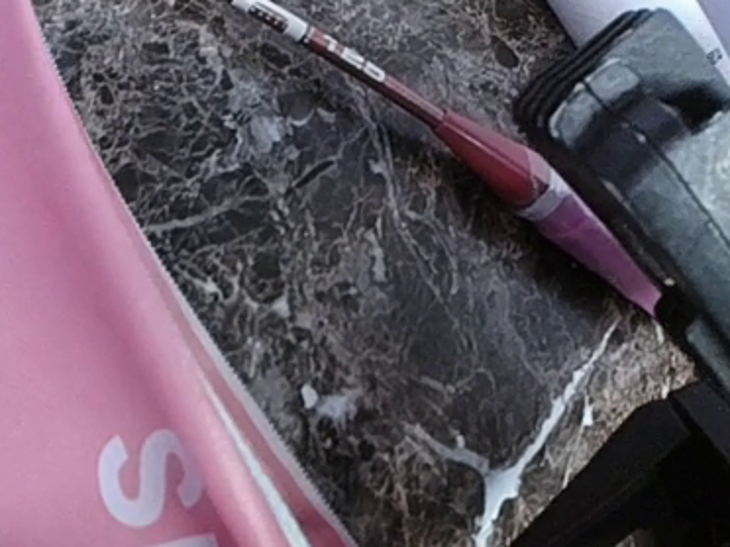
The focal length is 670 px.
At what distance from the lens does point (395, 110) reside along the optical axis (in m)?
0.224

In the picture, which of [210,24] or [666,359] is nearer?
[210,24]

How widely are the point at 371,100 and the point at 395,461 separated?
116 mm

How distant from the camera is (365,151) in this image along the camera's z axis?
21.1cm

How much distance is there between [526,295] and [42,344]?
0.552 feet

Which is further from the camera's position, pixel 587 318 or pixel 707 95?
pixel 587 318

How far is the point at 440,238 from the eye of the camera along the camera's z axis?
22.1 cm

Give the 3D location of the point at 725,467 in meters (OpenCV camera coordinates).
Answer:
(0.066, 0.034, 0.108)

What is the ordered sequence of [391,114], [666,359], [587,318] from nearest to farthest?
[391,114]
[587,318]
[666,359]

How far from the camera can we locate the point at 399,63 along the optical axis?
0.233m

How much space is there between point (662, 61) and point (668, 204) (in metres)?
0.019

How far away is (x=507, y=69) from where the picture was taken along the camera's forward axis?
0.896 ft

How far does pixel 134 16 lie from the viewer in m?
0.174

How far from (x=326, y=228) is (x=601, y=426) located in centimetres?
13.7

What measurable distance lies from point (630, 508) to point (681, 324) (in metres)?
0.060

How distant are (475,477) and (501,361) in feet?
0.134

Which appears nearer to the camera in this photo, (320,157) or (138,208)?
(138,208)

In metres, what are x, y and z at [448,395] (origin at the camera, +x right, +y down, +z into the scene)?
(0.026, 0.037, 0.204)

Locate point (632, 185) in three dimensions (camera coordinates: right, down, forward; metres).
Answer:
(0.029, -0.010, 0.068)

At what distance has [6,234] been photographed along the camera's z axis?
0.423ft

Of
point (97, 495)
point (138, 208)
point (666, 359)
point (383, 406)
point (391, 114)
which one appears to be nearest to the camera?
point (97, 495)

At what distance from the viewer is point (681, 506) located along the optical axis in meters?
0.122

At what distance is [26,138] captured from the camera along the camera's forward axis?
0.135 m
